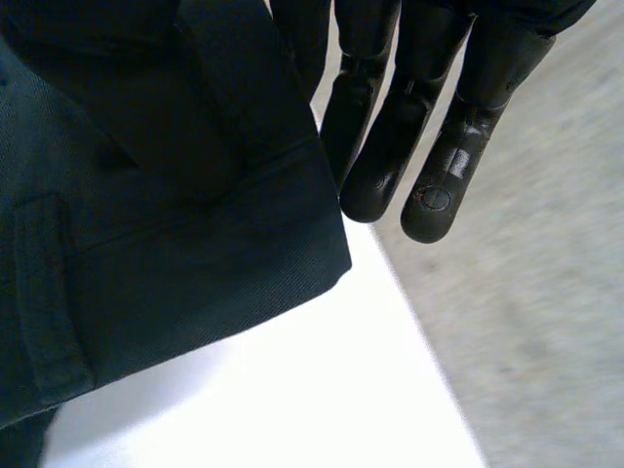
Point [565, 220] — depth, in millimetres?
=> I'd estimate 556 millimetres.
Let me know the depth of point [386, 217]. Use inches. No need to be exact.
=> I'd say 28 inches.
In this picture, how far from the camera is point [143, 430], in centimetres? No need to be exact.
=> It's roughly 27 centimetres from the lens.
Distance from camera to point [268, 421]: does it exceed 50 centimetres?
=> No
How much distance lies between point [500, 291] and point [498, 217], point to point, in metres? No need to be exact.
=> ~0.12 metres
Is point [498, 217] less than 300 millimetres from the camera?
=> No
